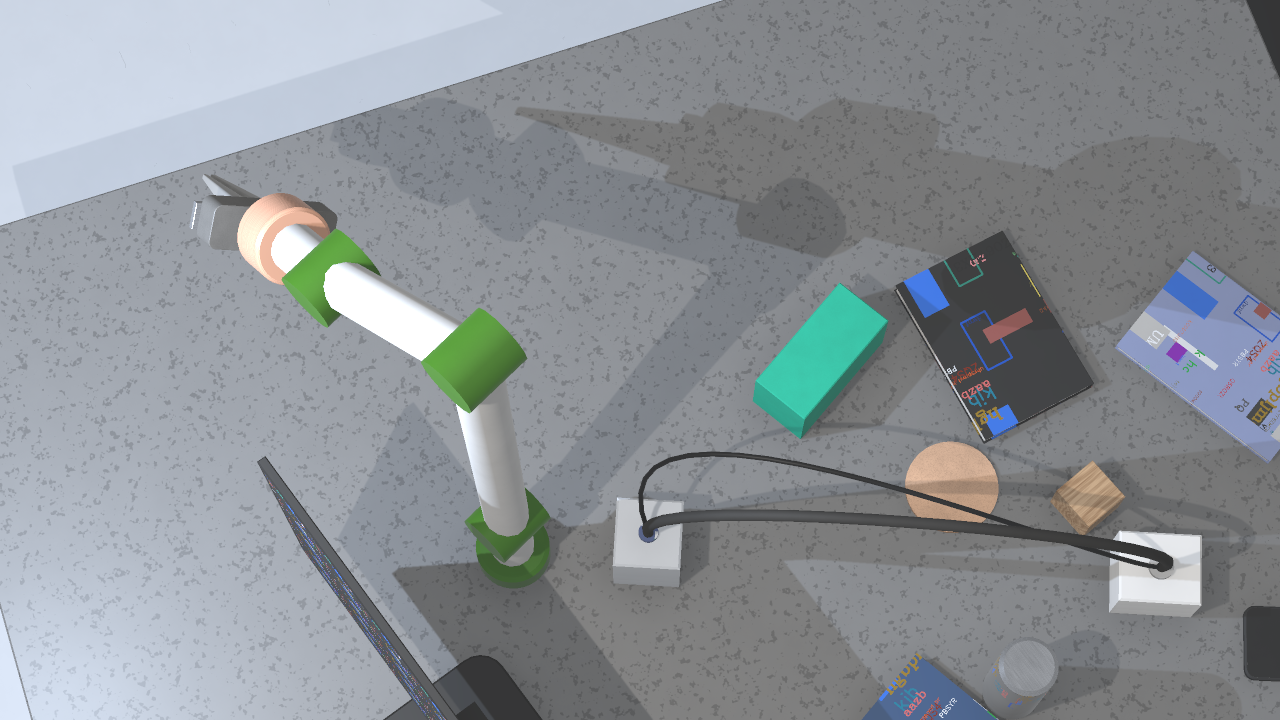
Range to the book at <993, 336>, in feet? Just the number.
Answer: 9.0
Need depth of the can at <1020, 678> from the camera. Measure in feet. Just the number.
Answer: 8.3
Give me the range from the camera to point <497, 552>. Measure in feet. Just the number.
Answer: 8.4
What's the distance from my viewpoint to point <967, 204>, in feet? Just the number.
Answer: 9.2
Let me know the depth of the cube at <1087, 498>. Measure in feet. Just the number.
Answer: 8.8
